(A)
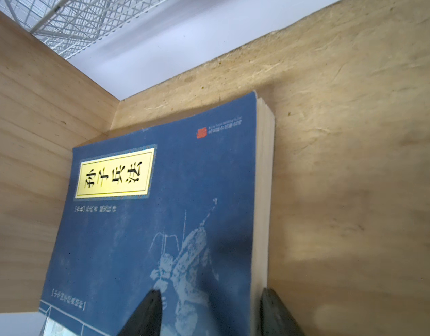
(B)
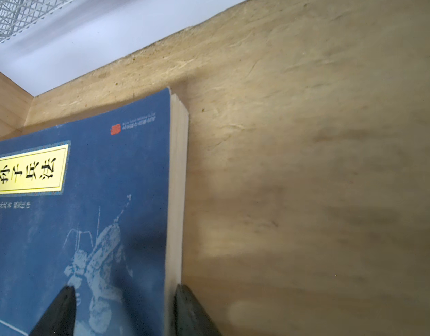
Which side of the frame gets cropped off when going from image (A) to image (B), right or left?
left
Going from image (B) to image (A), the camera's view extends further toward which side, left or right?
left
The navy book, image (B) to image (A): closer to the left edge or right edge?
right edge
